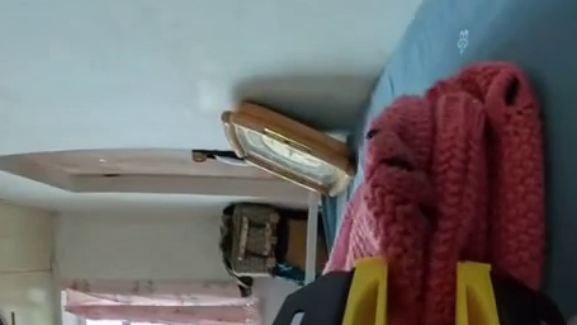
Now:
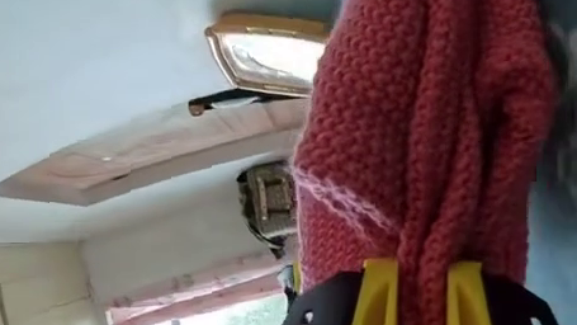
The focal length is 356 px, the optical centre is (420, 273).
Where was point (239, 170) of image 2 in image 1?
[228, 202]
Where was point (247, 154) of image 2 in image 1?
[240, 192]
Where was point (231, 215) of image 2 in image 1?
[209, 239]
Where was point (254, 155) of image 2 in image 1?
[246, 195]
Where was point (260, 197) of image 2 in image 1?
[241, 235]
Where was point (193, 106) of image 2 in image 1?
[196, 153]
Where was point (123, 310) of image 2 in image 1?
[79, 295]
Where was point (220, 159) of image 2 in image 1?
[212, 189]
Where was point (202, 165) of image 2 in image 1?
[193, 190]
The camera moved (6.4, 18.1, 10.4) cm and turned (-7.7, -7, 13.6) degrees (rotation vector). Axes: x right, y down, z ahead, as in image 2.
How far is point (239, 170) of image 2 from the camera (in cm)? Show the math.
In image 1: (228, 202)
Lens distortion: too large to triangulate
Estimated depth ~ 196.5 cm
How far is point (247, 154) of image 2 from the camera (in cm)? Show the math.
In image 1: (240, 192)
Lens distortion: too large to triangulate
Estimated depth ~ 175.8 cm
